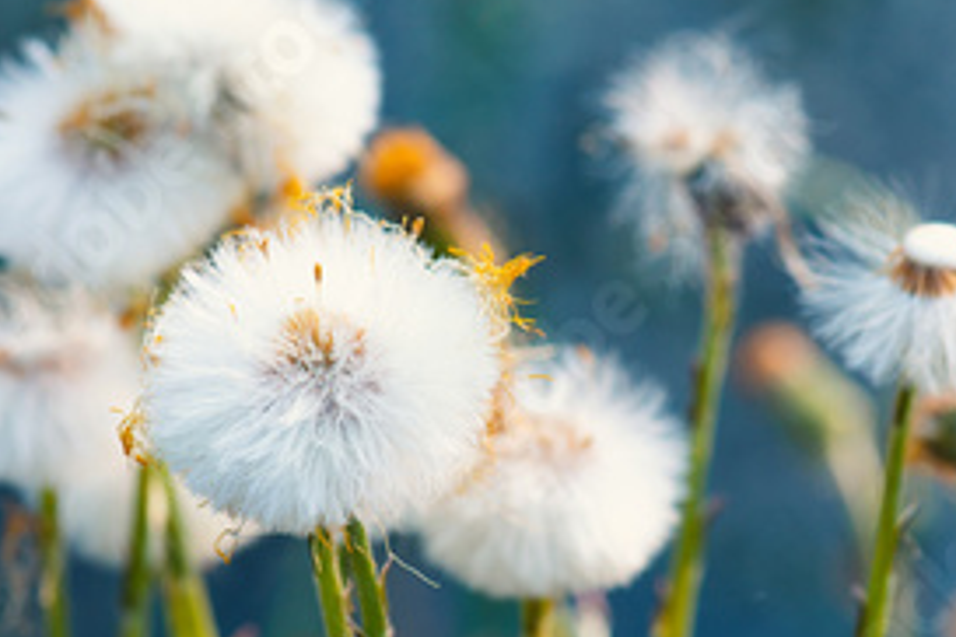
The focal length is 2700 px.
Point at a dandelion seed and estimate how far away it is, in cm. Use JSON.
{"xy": [323, 372], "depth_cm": 28.2}
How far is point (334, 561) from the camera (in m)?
0.28
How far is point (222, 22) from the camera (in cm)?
33.4
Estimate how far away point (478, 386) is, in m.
0.28
